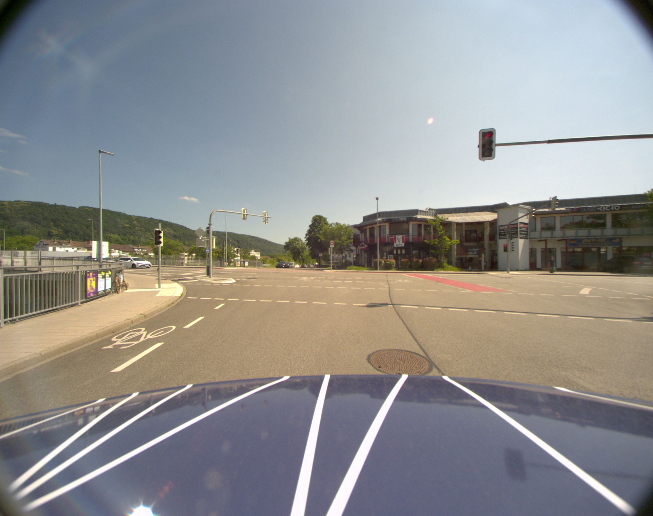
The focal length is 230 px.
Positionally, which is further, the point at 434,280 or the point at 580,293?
the point at 434,280

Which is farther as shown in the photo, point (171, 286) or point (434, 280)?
point (434, 280)

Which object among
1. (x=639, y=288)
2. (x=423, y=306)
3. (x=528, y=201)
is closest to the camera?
(x=423, y=306)

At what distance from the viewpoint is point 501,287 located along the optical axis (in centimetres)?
1202

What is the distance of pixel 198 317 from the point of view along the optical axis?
6.79 metres

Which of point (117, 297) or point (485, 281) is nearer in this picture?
point (117, 297)

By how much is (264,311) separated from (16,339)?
5.04 metres

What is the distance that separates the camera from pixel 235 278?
1882 centimetres

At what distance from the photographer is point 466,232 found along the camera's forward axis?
37362 millimetres

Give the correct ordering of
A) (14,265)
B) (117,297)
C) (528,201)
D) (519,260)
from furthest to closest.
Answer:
(528,201) > (519,260) > (14,265) > (117,297)

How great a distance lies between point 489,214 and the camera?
1238 inches

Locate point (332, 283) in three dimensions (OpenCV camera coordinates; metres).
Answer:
(0.30, 1.44, 14.58)

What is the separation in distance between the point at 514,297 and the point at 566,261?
27.6m

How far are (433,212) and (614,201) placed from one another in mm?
19472

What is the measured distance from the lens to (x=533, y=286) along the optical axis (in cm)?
1240

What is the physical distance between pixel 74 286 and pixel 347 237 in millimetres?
31079

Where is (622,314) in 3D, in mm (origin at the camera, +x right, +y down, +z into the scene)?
(8539, 1571, 6651)

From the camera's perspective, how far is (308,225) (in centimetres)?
5290

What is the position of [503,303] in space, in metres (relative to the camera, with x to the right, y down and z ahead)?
(6.23, 1.52, 8.14)

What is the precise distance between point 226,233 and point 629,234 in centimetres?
5174

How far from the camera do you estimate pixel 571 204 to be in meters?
28.4

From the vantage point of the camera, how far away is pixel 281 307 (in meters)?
7.84

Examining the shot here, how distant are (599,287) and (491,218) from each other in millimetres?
20754
